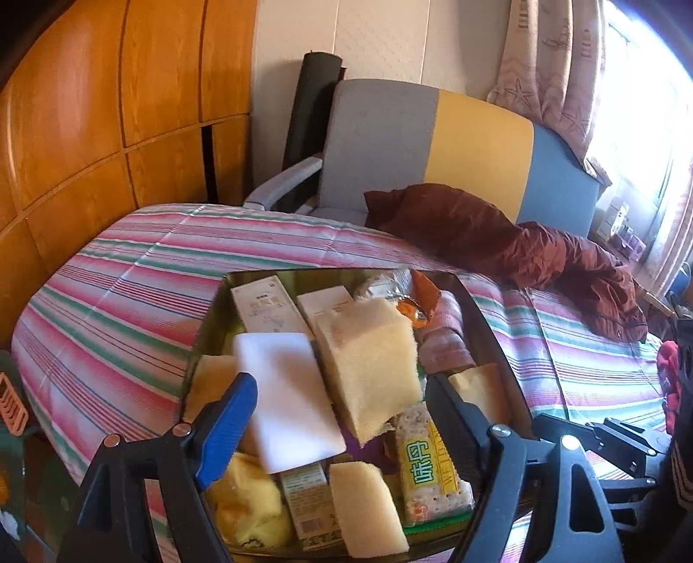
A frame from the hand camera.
spatial distance the white block near (286, 390) to the large yellow sponge near (368, 364):
2.3 in
the large yellow sponge near (368, 364) distance from viewpoint:
6.3 in
viewer distance to the white block near (286, 390):
6.6 in
more remote of the surface at (472, 330) and the surface at (402, 200):
the surface at (402, 200)
measured depth of the crumpled dark red garment near (520, 247):
12.9 in
